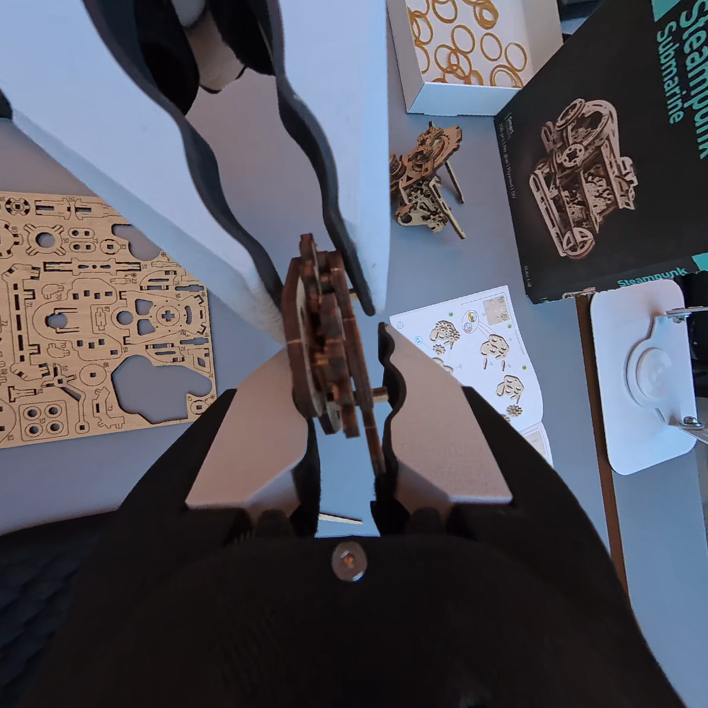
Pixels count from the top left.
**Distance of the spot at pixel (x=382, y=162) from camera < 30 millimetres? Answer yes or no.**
No

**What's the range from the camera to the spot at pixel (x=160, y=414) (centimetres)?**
Approximately 21.9 centimetres

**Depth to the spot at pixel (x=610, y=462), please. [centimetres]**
Approximately 34.7 centimetres

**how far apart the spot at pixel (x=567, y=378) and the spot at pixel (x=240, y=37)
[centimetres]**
Approximately 38.9 centimetres

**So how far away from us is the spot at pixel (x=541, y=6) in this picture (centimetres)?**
Approximately 30.5 centimetres

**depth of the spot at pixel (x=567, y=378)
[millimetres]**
Approximately 335 millimetres

